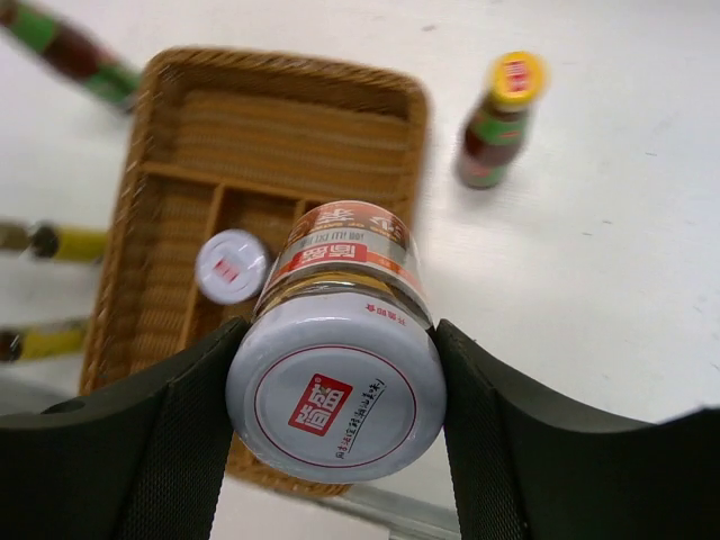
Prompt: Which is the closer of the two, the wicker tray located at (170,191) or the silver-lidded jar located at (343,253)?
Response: silver-lidded jar

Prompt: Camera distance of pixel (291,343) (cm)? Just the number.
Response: 11.0

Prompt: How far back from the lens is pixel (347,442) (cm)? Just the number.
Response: 12.3

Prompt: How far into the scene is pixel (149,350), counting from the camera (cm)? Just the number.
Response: 48.7

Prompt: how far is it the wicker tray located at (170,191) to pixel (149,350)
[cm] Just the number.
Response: 17.8

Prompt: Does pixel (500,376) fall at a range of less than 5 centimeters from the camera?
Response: No.

